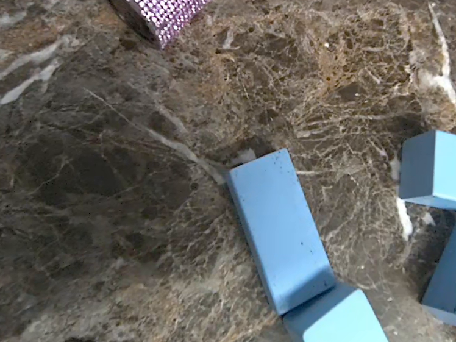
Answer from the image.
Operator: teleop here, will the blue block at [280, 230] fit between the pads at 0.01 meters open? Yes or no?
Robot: No.
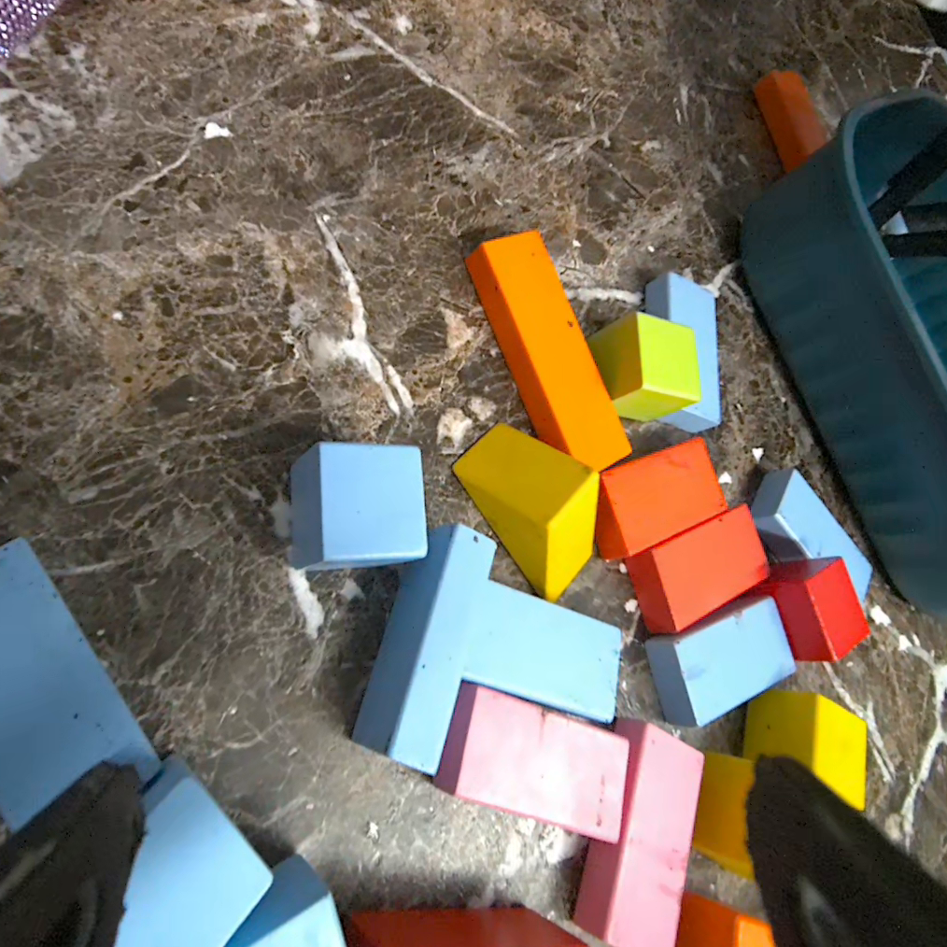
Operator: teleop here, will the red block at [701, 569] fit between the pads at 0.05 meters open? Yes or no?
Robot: Yes.
